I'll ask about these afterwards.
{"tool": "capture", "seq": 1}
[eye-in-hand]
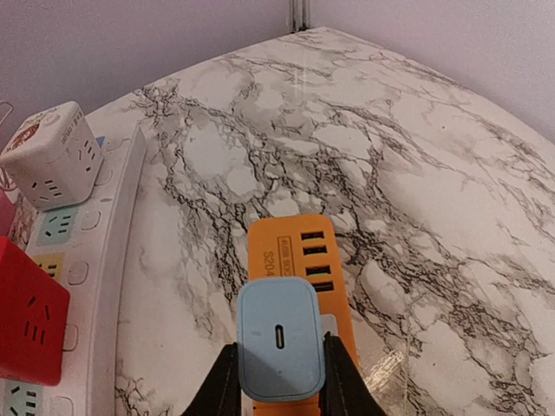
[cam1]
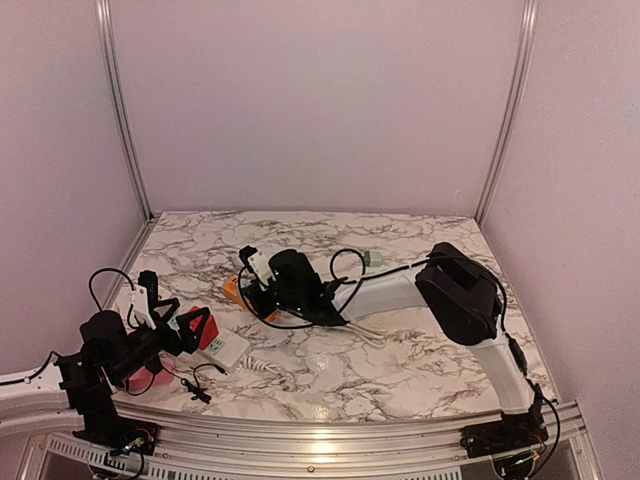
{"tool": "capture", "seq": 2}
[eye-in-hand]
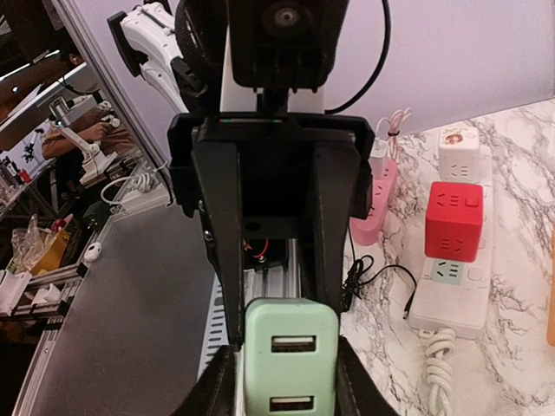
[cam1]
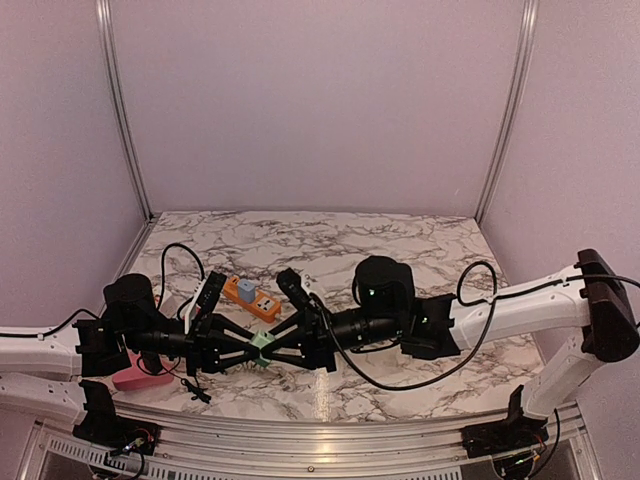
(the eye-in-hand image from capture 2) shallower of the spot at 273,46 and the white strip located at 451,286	The spot at 273,46.
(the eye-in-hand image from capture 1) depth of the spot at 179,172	9.8 inches.
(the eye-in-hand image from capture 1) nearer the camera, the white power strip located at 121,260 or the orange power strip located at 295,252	The orange power strip.
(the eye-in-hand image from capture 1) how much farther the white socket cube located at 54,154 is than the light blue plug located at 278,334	2.6 inches.
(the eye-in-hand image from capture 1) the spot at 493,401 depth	4.6 inches.
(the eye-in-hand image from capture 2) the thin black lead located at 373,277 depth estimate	13.1 inches.
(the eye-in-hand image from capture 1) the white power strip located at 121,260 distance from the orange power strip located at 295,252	4.7 inches.
